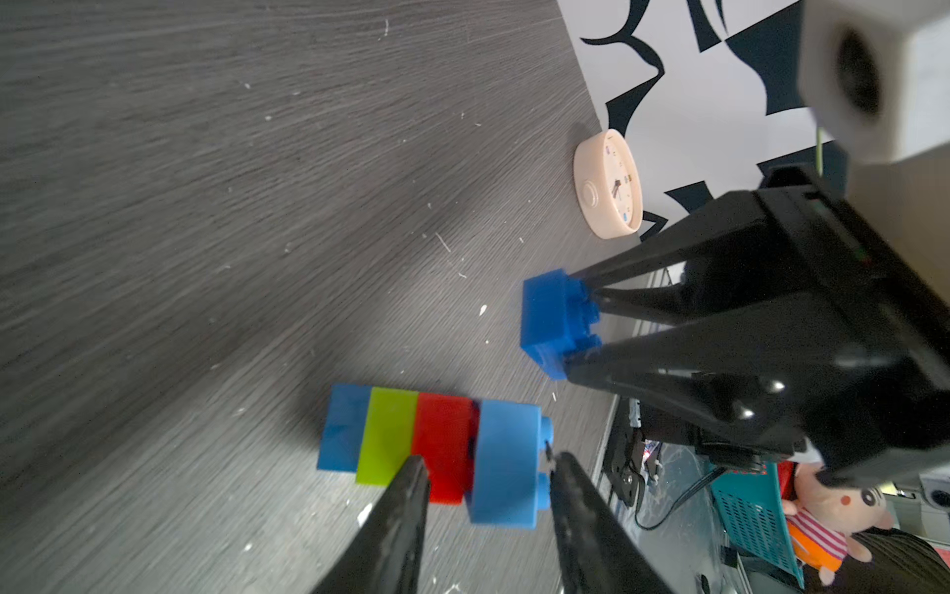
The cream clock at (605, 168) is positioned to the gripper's right.
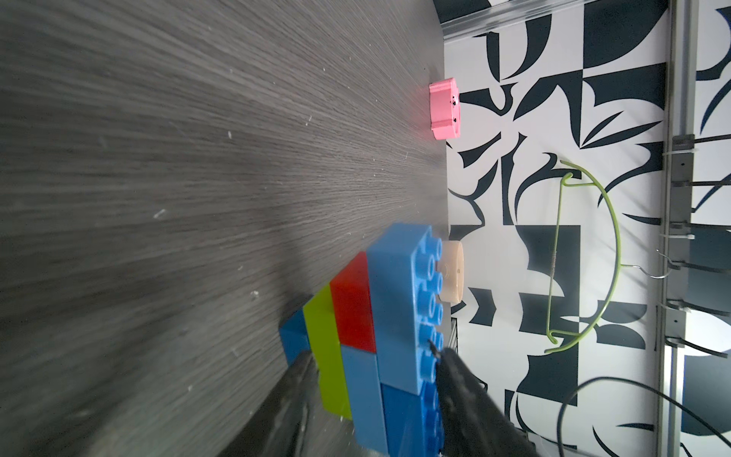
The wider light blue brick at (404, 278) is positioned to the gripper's right.
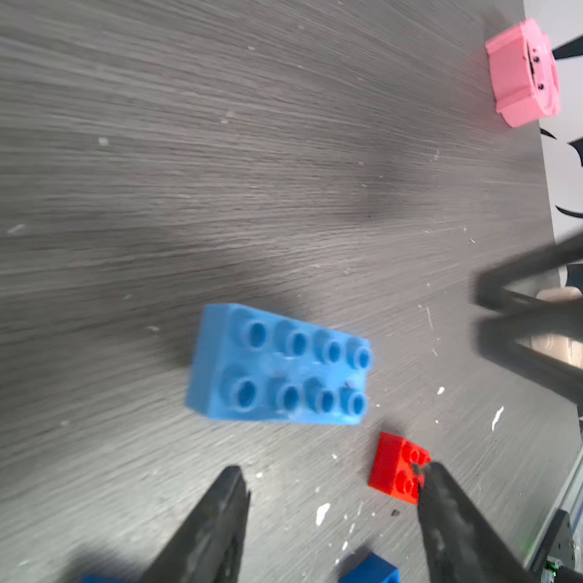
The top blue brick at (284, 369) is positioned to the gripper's left.
